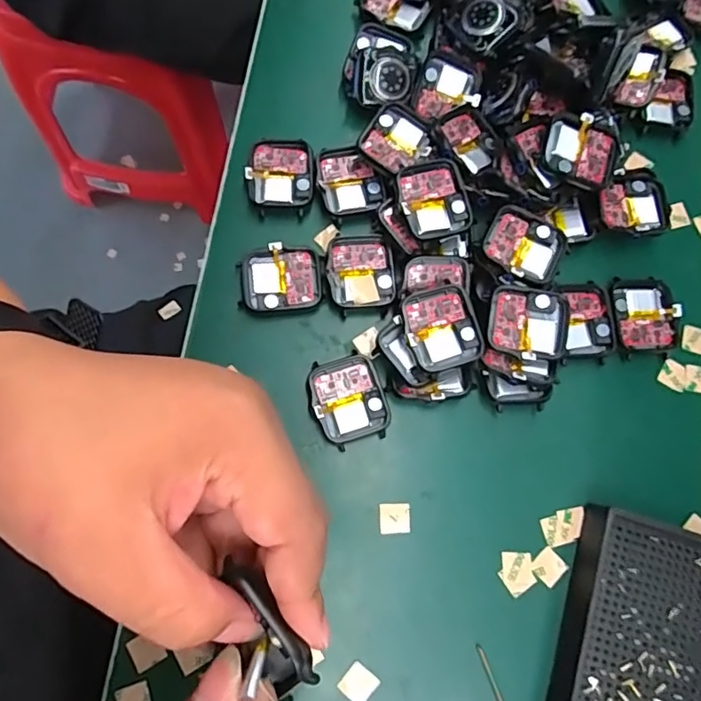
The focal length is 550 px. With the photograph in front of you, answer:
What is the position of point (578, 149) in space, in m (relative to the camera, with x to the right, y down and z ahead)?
(0.128, -0.113, 0.312)

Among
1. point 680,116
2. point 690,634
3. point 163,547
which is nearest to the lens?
point 163,547

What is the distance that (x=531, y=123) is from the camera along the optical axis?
318 millimetres

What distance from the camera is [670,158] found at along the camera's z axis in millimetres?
354

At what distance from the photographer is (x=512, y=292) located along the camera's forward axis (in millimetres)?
297

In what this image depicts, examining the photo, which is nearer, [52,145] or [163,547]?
[163,547]

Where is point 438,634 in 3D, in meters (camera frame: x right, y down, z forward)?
(0.045, 0.144, 0.281)

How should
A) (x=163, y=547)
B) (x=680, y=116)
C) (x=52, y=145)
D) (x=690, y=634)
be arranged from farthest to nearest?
(x=52, y=145)
(x=680, y=116)
(x=690, y=634)
(x=163, y=547)

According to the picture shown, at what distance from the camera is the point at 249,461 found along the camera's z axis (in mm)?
166

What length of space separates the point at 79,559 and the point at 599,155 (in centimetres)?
31.5

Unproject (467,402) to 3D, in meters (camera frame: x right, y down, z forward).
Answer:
(0.066, 0.029, 0.313)

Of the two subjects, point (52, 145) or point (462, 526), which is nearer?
point (462, 526)

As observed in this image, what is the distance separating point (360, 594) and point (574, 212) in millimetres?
247

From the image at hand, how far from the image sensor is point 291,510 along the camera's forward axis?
16.9 cm

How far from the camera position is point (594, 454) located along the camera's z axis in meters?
0.30

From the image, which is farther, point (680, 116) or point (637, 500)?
point (680, 116)

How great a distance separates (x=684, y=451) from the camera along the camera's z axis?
0.31 metres

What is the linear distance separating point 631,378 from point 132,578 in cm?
27.7

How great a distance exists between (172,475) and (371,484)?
15.1 centimetres

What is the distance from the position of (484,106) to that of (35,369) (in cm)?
28.7

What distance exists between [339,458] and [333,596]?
69 millimetres

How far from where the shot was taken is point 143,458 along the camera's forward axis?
15.9 centimetres

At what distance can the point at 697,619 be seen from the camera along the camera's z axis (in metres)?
0.28
